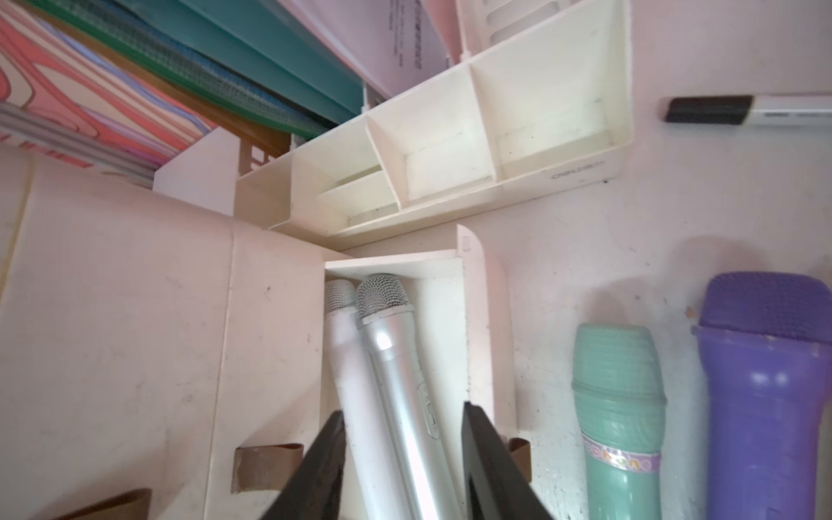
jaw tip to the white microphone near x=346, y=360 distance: 15.4 cm.
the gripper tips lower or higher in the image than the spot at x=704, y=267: Lower.
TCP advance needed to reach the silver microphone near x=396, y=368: 10.3 cm.
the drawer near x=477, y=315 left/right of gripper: Right.
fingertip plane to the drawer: 7.8 cm.
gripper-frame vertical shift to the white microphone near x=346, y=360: Down: 8.8 cm.
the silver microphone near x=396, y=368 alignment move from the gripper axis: Left: 0.6 cm, then down: 8.2 cm.
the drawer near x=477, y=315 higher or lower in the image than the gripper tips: Higher.
